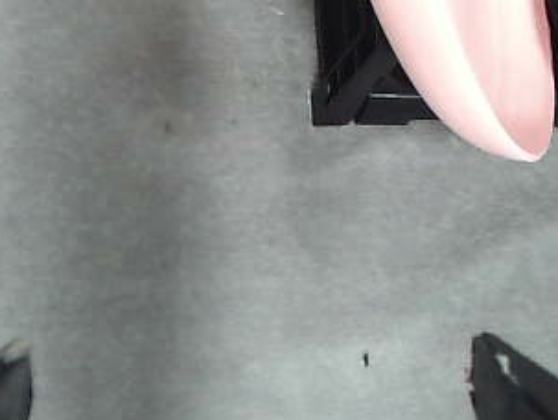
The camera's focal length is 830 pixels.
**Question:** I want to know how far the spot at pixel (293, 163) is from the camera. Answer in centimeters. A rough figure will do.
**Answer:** 35 cm

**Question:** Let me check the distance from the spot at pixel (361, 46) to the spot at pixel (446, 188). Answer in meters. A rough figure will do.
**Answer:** 0.09 m

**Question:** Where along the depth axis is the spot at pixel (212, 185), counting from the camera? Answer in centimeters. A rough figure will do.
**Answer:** 34 cm

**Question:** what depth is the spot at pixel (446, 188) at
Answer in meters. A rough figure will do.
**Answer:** 0.37 m

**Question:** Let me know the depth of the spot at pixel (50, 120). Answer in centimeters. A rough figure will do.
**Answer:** 33 cm

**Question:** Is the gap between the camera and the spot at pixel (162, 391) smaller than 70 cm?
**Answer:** yes

